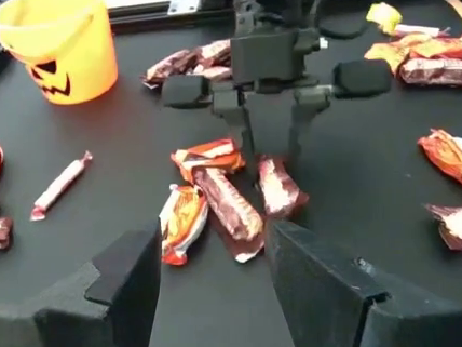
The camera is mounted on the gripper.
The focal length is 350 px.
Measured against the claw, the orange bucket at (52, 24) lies left.
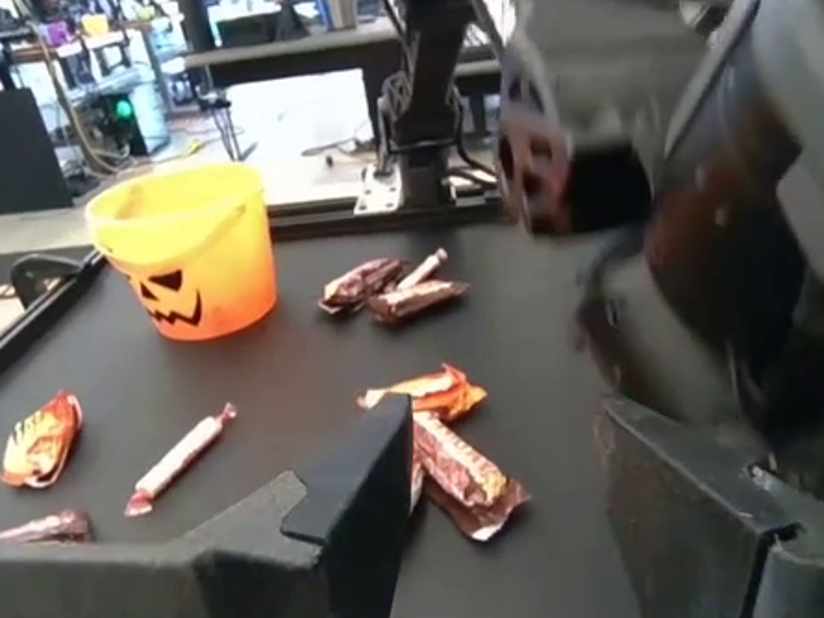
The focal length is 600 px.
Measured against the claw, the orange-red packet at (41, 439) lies left.
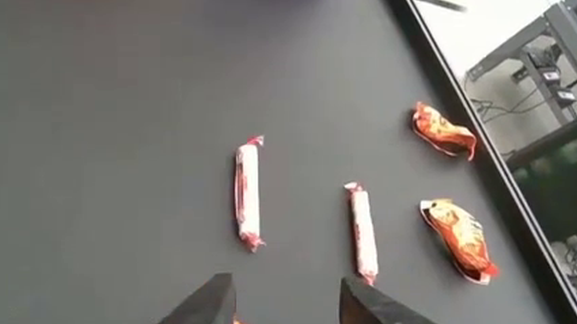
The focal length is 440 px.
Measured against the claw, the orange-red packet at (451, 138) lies right.
